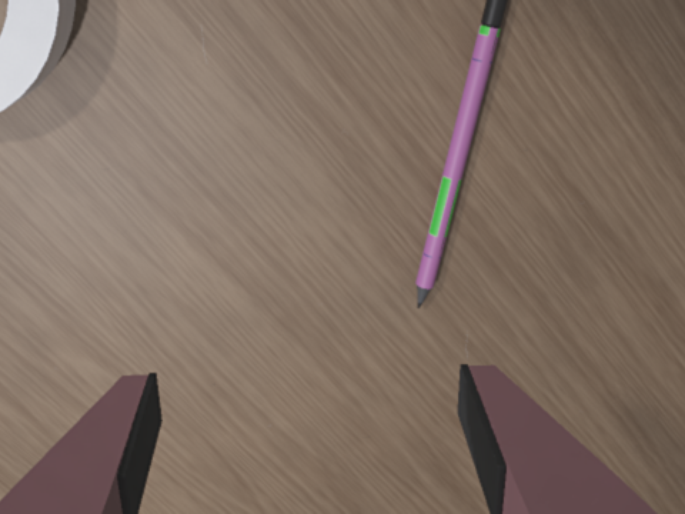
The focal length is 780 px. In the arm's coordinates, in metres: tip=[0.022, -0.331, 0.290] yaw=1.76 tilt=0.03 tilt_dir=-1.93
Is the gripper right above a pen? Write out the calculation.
Pen: at (460, 144)
Going straight down, the gripper lands at: (314, 144)
Offset right in the image: about 0.064 m
Offset up in the image: about 0.000 m
Image right, in the arm's axes = (cos(yaw), sin(yaw)) = (cos(1.76), sin(1.76)) = (-0.188, 0.982)
Image up, in the arm's axes = (-sin(yaw), cos(yaw)) = (-0.982, -0.188)
Move = offset right * image right + offset up * image up = 0.064 * (-0.188, 0.982) + 0.000 * (-0.982, -0.188) = (-0.012, 0.063) m
New position = tip + move = (0.022, -0.331) + (-0.012, 0.063) = (0.010, -0.268) m
Length of the move = sqrt((-0.012)^2 + 0.063^2) = 0.064 m
Lined up (within 0.02 m)? 0.064 >= 0.02, so no
